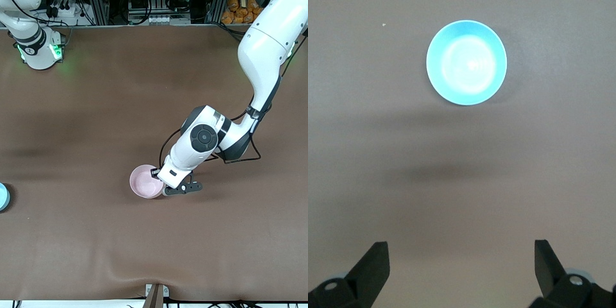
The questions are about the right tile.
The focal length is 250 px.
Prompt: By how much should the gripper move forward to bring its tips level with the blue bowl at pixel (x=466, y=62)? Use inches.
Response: Approximately 10.6 in

